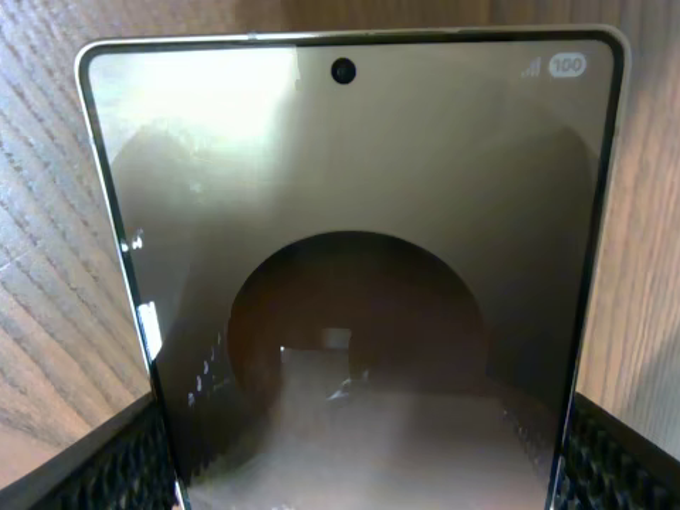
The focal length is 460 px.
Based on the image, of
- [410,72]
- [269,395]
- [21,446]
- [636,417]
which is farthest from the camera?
[636,417]

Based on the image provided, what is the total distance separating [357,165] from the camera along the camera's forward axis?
68 millimetres

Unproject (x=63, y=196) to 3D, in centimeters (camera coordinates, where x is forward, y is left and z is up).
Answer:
(13.1, 7.5, 1.6)

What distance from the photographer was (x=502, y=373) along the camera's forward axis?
0.256 feet

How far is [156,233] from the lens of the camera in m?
0.08

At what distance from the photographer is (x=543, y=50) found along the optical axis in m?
0.06

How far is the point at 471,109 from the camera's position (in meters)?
0.06

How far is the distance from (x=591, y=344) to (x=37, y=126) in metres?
0.27

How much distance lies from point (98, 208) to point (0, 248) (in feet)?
0.09

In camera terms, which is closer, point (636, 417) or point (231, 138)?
point (231, 138)

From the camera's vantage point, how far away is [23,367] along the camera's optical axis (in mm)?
154

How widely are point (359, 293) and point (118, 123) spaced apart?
0.148ft

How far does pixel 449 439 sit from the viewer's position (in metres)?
0.08

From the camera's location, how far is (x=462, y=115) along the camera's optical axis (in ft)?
0.21

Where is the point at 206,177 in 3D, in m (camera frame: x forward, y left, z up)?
(0.073, 0.020, 0.012)

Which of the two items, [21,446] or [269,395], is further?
[21,446]

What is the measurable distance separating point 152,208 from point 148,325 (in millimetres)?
21

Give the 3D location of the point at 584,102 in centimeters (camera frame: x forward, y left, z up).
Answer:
(6.1, -3.4, 2.1)

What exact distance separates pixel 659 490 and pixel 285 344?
0.06 meters

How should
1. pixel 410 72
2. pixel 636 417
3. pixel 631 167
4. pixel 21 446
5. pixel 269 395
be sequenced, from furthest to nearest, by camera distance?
pixel 636 417 → pixel 631 167 → pixel 21 446 → pixel 269 395 → pixel 410 72

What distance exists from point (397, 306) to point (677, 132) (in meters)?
0.19

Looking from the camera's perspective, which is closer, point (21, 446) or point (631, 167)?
point (21, 446)

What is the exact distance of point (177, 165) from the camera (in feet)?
0.24
